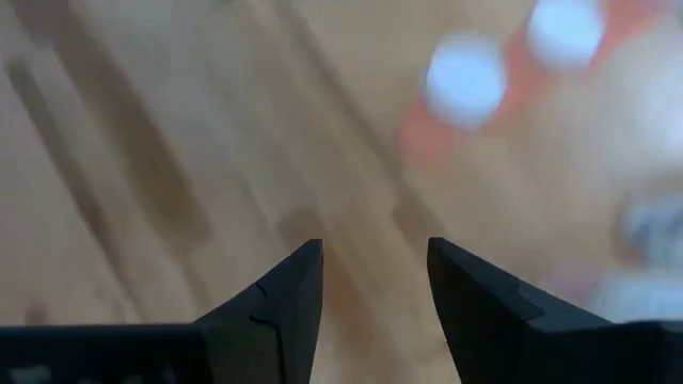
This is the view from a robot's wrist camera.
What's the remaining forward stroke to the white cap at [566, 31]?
Roughly 12.3 cm.
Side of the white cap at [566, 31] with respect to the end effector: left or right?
Confirmed: right.
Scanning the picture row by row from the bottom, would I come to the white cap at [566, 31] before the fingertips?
No.
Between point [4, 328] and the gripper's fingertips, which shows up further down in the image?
In the image, point [4, 328] appears further down.
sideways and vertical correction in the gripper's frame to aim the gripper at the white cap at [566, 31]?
Move 11.5 cm right and 7.3 cm up.
